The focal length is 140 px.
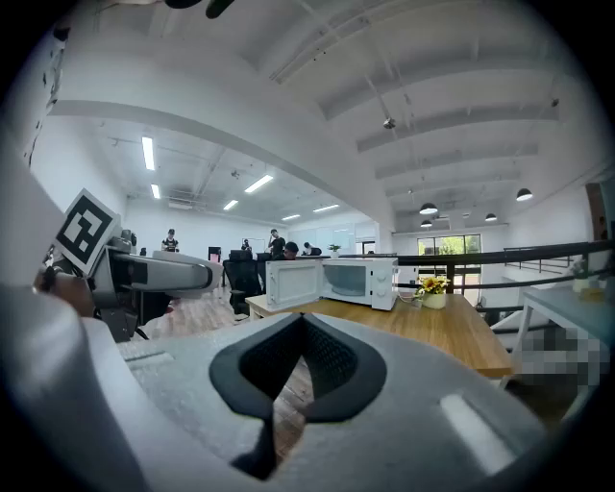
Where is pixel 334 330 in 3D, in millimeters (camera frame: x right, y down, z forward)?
(18, 53, 81)

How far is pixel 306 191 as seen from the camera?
4947 millimetres

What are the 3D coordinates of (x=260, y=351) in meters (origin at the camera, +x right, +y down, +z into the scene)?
(-0.024, 0.056, 0.064)

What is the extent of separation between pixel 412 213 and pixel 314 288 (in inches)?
244.43

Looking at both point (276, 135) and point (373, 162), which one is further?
point (373, 162)

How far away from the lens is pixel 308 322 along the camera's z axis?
9.6 cm

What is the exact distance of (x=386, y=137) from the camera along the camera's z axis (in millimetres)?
2685

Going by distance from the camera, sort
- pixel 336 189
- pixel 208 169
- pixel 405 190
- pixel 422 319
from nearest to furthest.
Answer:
pixel 422 319
pixel 336 189
pixel 208 169
pixel 405 190

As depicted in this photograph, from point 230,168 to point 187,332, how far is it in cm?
393.9

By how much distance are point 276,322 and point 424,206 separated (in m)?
4.493

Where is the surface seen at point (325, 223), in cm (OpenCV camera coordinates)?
(75.8, -81.2, 570.3)

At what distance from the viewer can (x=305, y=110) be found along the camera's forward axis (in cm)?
187.1

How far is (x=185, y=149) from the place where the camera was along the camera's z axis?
2.463 metres

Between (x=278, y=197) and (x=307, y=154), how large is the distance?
3.615 meters

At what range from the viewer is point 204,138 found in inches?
44.23

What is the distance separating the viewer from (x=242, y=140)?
124.2 cm

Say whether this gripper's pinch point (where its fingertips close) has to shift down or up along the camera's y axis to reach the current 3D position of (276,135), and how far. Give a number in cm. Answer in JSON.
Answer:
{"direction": "up", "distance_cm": 137.4}

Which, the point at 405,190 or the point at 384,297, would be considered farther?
the point at 405,190

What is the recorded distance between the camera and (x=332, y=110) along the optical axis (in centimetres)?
212.3

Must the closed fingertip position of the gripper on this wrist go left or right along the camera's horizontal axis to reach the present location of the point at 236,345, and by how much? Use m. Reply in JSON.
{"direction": "left", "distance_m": 0.027}

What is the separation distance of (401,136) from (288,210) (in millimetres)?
4570

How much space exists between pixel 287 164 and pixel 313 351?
196.4 centimetres

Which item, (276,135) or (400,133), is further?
(400,133)

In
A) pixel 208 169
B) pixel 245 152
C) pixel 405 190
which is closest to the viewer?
pixel 245 152

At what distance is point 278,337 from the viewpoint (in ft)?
0.256

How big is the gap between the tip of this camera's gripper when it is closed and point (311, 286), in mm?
789

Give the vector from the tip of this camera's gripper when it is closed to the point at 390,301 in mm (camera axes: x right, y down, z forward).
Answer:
(408, 220, 502)
